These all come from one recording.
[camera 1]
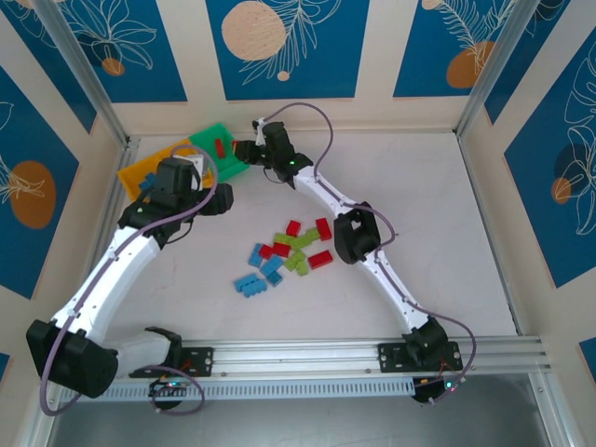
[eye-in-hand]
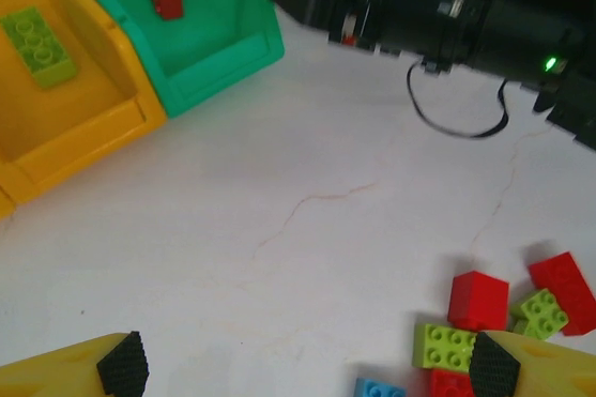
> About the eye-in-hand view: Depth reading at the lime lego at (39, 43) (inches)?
13.2 in
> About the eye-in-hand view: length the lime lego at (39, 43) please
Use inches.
2.6 in
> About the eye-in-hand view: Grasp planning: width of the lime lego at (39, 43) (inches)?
1.3 in
